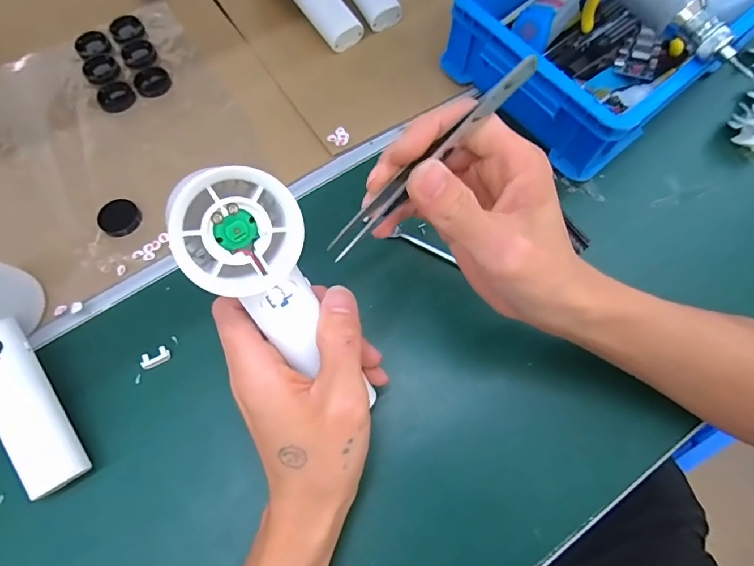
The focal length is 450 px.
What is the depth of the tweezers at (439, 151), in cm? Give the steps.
Opposite edges: (329, 250), (532, 55)
Actual size parallel to the image plane ≈ 13.2 cm
Apparent size = √((532 − 329)² + (250 − 55)²) = 281 px
Distance from the camera = focal length × actual size ÷ apparent size = 450 × 13.2 ÷ 281 = 21.1 cm
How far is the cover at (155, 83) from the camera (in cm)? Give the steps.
Opposite edges: (133, 82), (172, 82)
Actual size parallel to the image plane ≈ 3.4 cm
Apparent size = 172 − 133 = 39 px
Distance from the camera = focal length × actual size ÷ apparent size = 450 × 3.4 ÷ 39 = 39.2 cm
